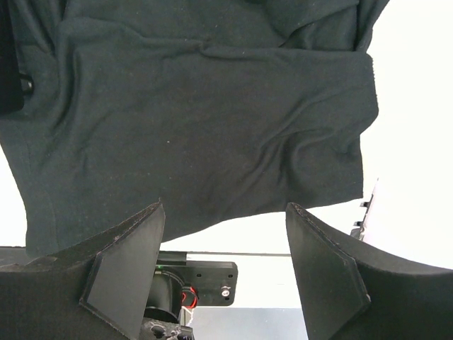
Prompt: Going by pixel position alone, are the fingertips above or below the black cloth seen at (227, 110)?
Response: below

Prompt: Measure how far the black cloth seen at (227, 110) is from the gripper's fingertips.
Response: 13.3 centimetres

